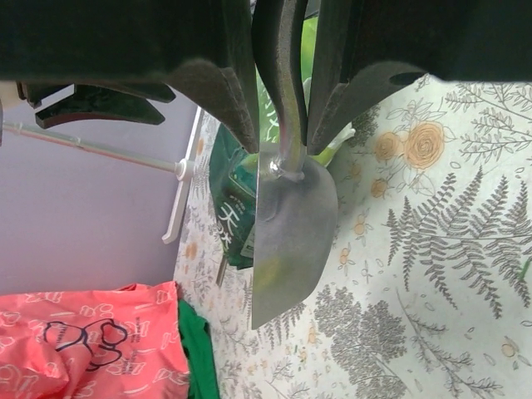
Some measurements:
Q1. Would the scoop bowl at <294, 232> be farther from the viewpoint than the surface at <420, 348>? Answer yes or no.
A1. no

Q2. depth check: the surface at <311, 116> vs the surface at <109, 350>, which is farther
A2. the surface at <109, 350>

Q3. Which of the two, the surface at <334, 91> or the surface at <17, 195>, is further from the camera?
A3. the surface at <17, 195>

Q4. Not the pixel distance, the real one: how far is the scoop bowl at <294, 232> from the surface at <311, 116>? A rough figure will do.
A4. 0.06m

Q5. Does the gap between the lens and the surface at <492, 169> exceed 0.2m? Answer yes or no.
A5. yes

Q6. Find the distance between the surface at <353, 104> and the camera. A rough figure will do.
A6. 0.09m

